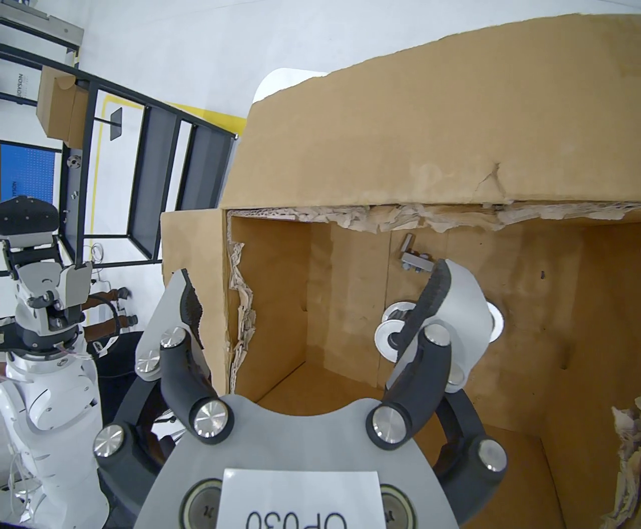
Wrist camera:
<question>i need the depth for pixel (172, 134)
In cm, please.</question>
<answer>107.3 cm</answer>
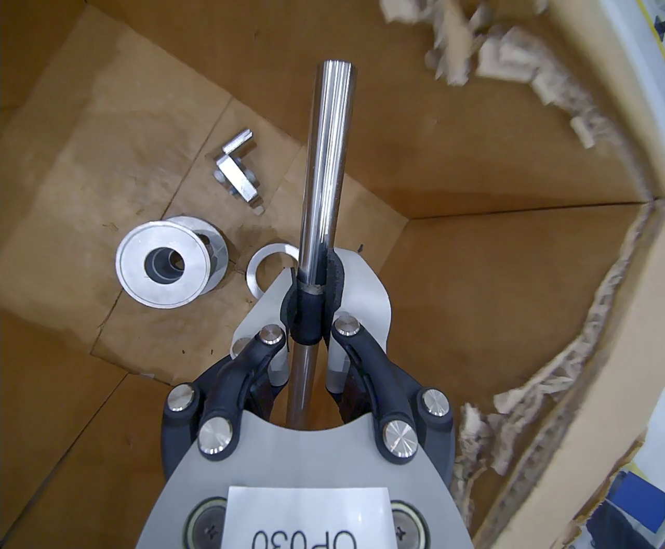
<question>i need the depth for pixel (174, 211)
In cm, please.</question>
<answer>59.4 cm</answer>
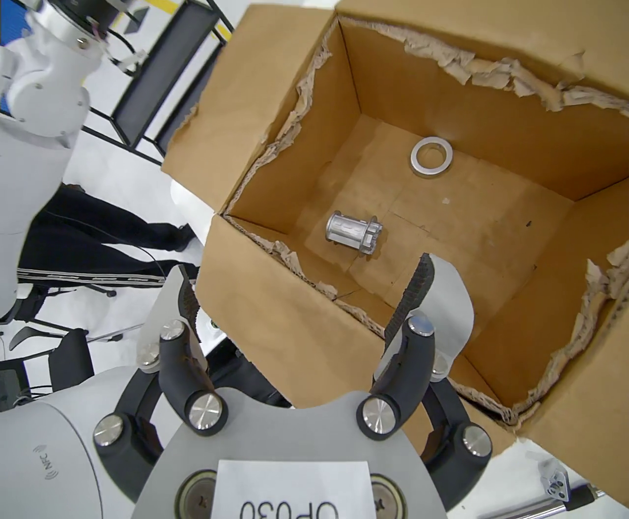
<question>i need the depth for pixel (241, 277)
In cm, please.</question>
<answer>24.9 cm</answer>
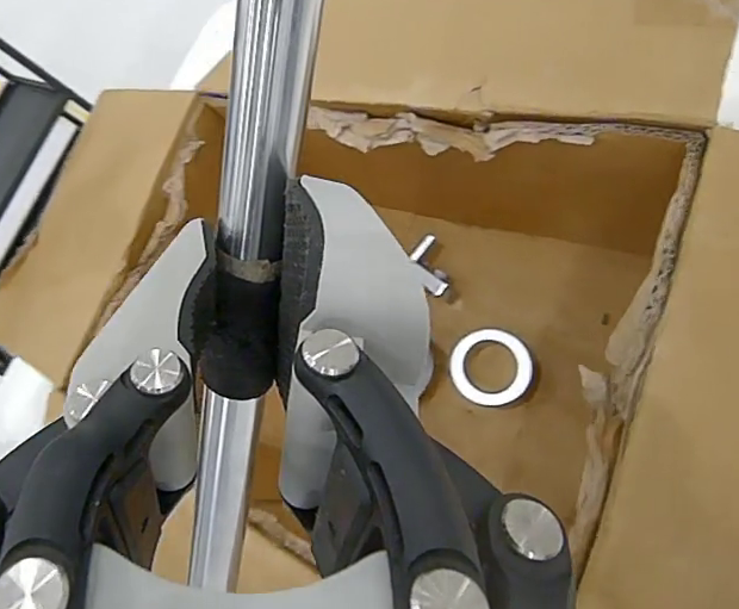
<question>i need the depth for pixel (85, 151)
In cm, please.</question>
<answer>43.2 cm</answer>
